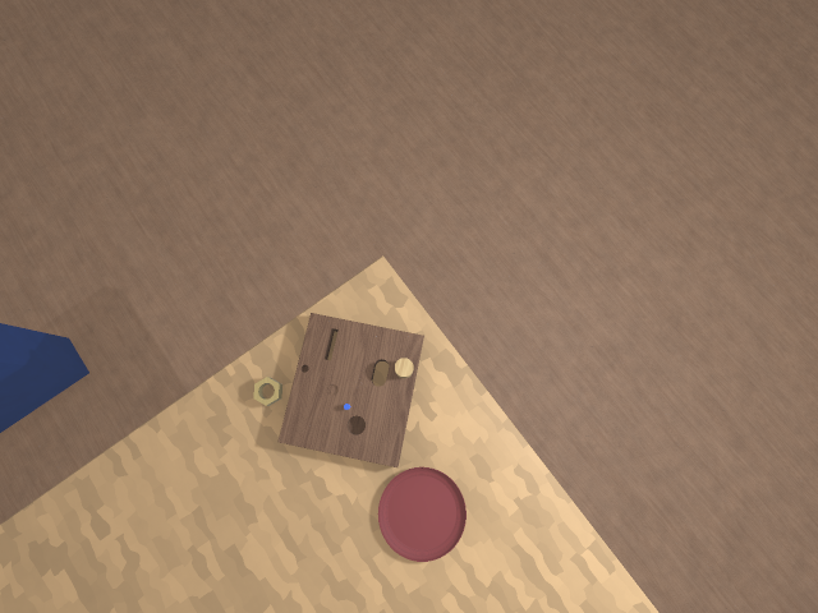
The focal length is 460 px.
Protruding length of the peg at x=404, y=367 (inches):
1.4
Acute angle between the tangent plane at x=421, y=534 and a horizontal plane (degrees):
0
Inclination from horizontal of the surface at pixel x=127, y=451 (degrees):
0
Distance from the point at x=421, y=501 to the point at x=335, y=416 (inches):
7.2
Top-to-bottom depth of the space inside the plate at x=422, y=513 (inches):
0.4
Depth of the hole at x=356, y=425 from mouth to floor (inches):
0.7
